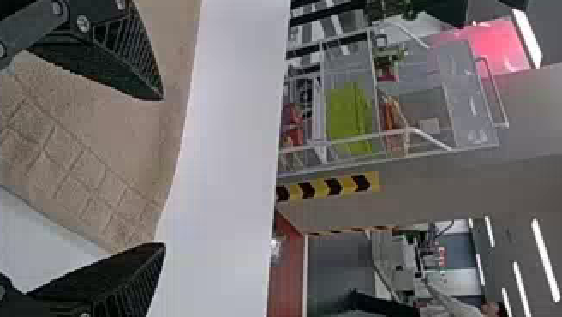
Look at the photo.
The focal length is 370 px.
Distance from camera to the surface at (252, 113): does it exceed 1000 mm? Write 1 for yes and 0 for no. 0
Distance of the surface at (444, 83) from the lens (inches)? 78.8 in.
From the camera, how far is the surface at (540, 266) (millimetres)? 5850 mm.
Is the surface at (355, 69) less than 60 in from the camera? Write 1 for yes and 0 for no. 0
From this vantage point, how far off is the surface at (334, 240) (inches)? 170.6 in.
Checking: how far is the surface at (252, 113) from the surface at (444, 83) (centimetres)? 163.8 cm.
